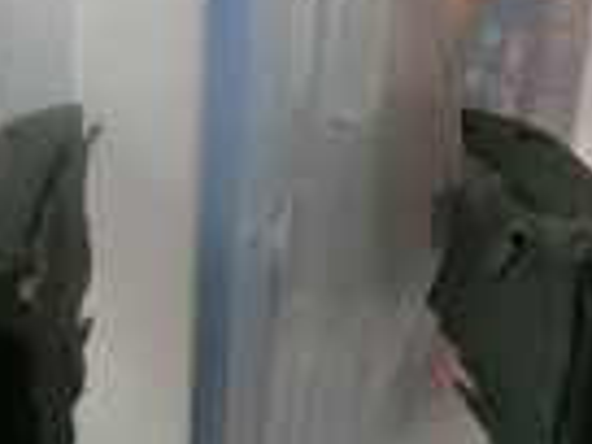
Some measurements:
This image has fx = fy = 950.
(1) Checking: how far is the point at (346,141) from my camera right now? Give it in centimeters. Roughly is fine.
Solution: 9 centimeters
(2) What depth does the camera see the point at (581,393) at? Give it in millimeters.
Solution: 81 millimeters
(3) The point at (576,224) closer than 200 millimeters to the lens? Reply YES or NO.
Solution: YES
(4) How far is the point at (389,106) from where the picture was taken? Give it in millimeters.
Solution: 94 millimeters
